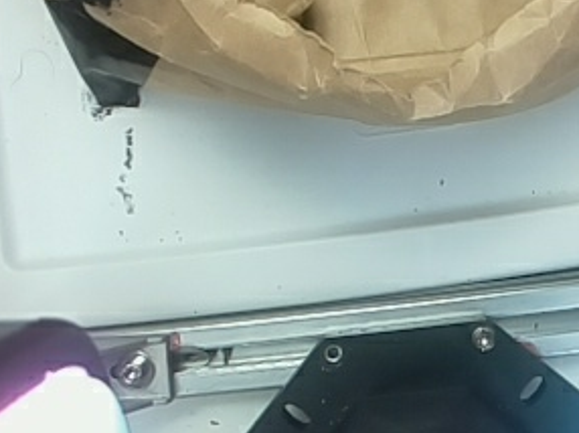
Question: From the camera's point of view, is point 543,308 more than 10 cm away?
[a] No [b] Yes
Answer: [b] Yes

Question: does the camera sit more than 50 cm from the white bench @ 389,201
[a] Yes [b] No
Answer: [b] No

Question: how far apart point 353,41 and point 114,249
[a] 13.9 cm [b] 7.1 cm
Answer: [a] 13.9 cm

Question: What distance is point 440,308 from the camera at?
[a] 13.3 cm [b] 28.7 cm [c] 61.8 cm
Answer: [b] 28.7 cm

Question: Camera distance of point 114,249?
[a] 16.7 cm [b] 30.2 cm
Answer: [b] 30.2 cm

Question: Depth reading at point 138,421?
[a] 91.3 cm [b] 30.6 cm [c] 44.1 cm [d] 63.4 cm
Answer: [b] 30.6 cm

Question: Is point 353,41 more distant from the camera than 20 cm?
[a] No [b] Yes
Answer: [b] Yes

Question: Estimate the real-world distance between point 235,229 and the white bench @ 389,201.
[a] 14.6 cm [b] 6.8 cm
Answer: [b] 6.8 cm

